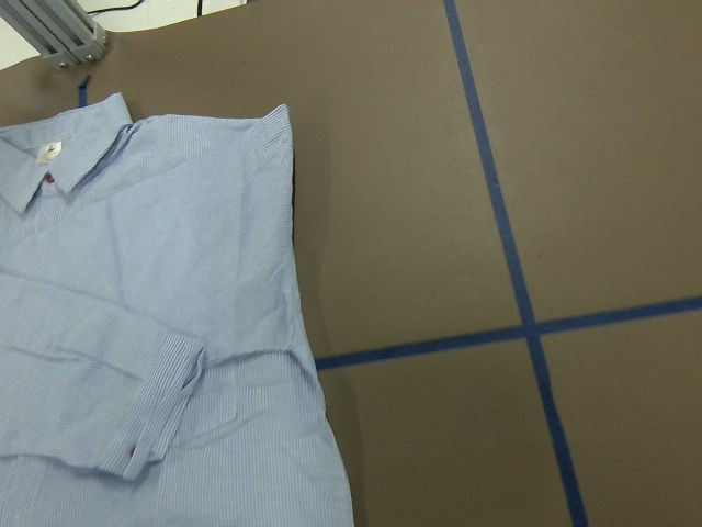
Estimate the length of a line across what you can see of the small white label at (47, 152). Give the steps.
Physical size ≈ 3.0 cm
Opposite edges: (38, 162), (59, 141)
Apparent size = √((59 - 38)² + (162 - 141)²) = 30 px
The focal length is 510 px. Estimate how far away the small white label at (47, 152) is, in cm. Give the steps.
Distance = focal length · physical size / apparent size = 510 · 3.0 / 30 = 51.0 cm
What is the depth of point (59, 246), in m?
0.49
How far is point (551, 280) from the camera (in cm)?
39.0
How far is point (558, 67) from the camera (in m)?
0.45
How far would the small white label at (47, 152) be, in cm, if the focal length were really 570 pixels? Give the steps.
Distance = focal length · physical size / apparent size = 570 · 3.0 / 30 = 57.0 cm
